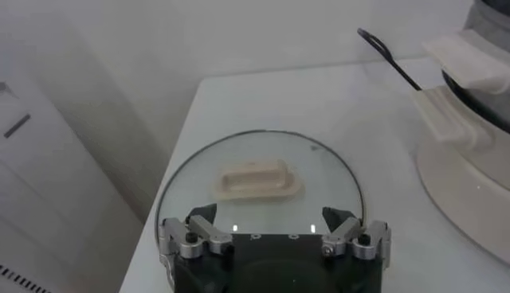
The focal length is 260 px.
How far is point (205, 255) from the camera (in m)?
0.145
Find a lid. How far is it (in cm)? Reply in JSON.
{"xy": [289, 213], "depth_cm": 33.3}
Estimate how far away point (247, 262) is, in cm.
13.9
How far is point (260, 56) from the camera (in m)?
0.585
